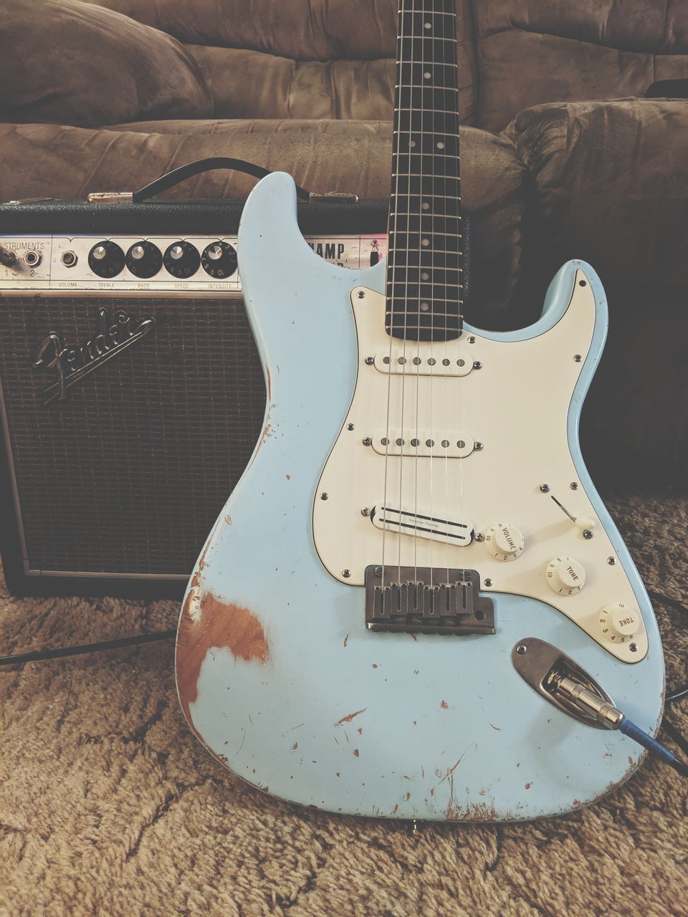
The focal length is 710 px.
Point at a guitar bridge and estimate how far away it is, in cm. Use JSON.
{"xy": [426, 601], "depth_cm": 46.4}
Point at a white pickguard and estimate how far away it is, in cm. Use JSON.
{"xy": [484, 473], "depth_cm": 49.2}
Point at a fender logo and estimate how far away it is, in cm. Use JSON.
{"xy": [87, 351], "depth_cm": 61.8}
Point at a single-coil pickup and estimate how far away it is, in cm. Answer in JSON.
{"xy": [426, 359], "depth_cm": 51.5}
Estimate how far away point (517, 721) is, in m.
0.448
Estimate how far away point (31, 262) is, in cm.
60.1
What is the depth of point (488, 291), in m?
0.758
